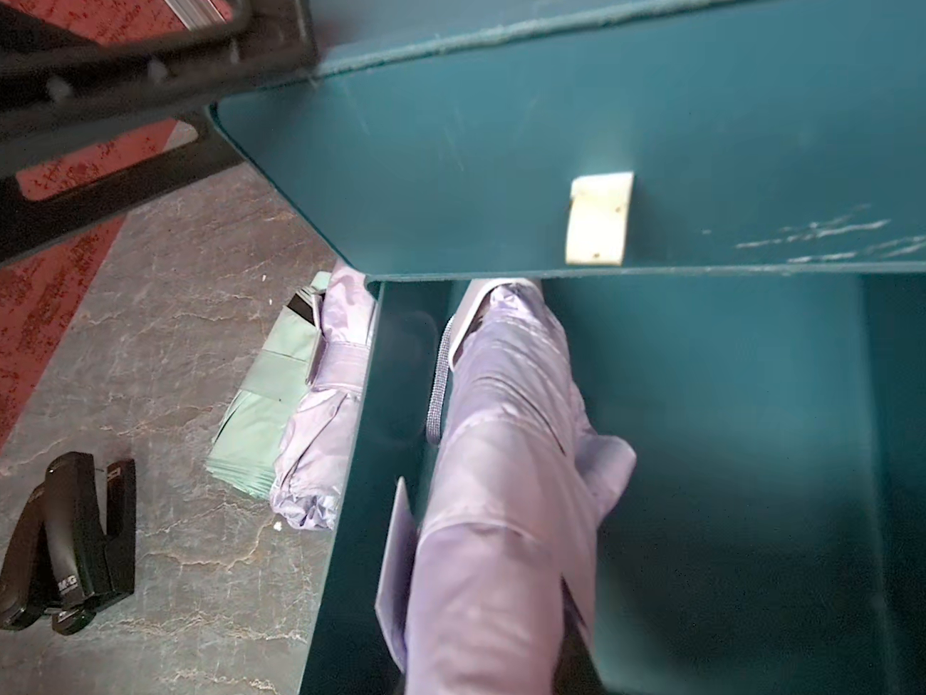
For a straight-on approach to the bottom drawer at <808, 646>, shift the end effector 104 millimetres to the right and 63 millimetres down.
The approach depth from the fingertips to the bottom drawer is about 44 millimetres.
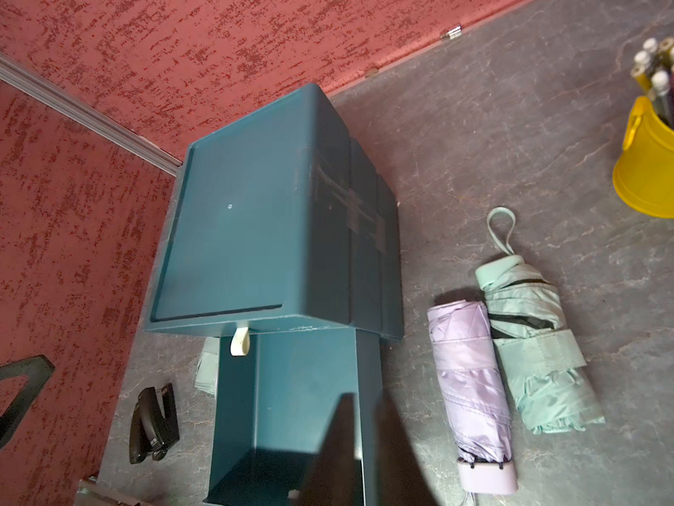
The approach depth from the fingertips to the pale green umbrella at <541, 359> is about 133 millimetres.
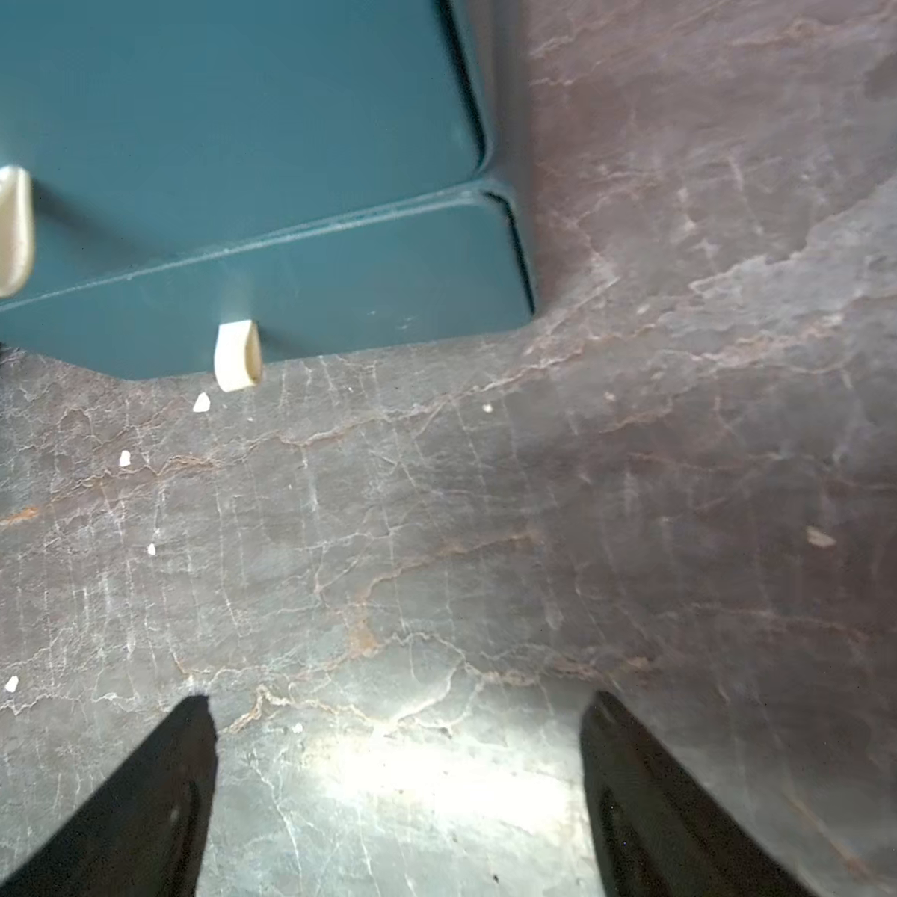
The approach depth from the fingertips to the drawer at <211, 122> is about 40 millimetres.
